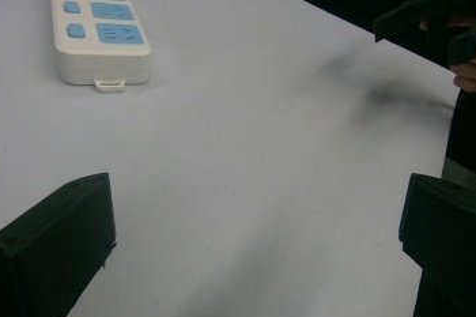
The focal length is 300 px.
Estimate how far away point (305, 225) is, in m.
0.20
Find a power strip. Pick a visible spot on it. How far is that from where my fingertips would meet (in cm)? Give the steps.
Where the fingertips would meet: pixel (255, 183), depth ~ 11.4 cm
Power strip: pixel (101, 40), depth ~ 23.3 cm
Ahead = object depth - fingertip depth = 23.3 - 11.4 = 11.9 cm
Right of the fingertips ~ -11.2 cm
Down from the fingertips ~ -10.5 cm
Total distance = sqrt(ahead**2 + right**2 + down**2) = sqrt(11.9**2 + (-11.2)**2 + (-10.5)**2) = 19.4 cm
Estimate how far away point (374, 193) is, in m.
0.24
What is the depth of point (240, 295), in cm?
15.4
